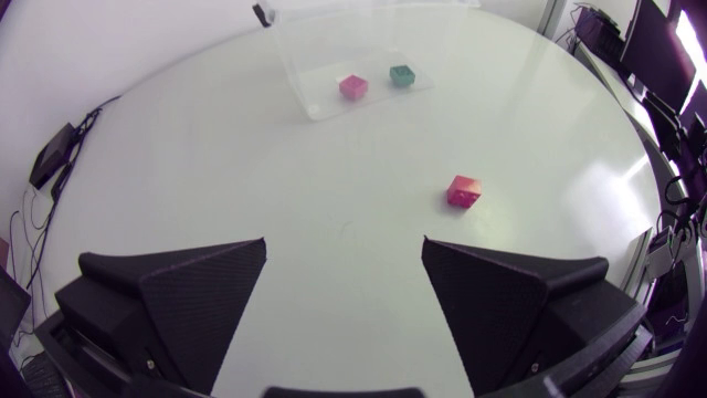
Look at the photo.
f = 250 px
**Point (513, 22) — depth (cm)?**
Looks like 63.6 cm.

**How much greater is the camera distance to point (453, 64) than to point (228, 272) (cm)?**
Approximately 36.1 cm.

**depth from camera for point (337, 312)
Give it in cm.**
Looks like 22.1 cm.

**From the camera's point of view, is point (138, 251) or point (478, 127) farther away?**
Point (478, 127) is deeper.

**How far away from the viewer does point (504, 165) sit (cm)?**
The depth is 30.5 cm.

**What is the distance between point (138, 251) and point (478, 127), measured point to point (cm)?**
53.1 cm or so.

